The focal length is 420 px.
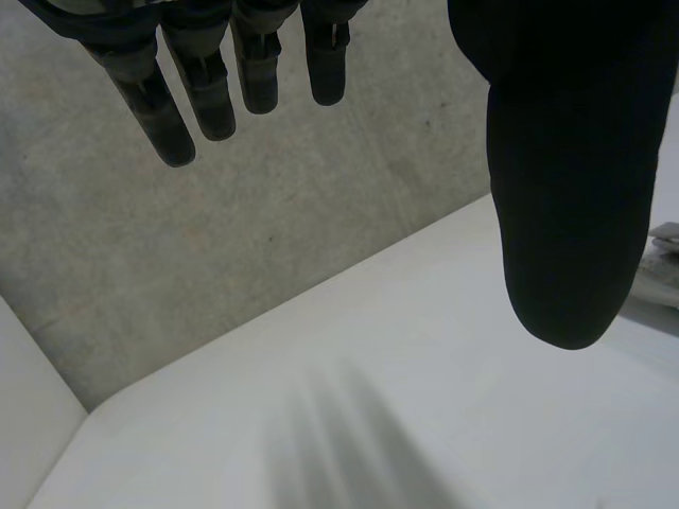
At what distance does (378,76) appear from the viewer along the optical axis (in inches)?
25.32

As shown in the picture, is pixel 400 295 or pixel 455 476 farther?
pixel 400 295

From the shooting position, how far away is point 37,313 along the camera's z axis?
1.910 feet

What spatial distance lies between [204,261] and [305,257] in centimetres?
15.3

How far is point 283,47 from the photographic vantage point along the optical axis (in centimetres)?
60.2

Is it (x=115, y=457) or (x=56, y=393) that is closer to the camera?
(x=115, y=457)

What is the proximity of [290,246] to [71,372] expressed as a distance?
36.8 centimetres

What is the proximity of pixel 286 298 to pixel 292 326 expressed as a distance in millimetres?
126

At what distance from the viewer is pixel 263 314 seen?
2.147 feet

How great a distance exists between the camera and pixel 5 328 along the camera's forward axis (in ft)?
1.763

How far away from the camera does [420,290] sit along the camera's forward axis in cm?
46.2

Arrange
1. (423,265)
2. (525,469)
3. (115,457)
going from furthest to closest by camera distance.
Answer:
(423,265), (115,457), (525,469)

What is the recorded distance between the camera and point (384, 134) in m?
0.661

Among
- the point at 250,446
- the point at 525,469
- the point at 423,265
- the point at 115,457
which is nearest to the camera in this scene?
the point at 525,469

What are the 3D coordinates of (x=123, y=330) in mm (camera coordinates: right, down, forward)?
(-321, 107, 612)

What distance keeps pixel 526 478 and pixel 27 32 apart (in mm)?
708

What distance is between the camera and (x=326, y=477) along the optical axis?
25.8 cm

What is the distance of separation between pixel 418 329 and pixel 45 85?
567 mm

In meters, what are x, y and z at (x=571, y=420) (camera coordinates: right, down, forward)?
(0.122, 0.086, 0.219)

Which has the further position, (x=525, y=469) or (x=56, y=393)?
(x=56, y=393)

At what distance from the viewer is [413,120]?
669 mm

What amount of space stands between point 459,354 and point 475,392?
47 millimetres

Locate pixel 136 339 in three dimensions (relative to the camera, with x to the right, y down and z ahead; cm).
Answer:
(-30.5, 12.2, 61.8)
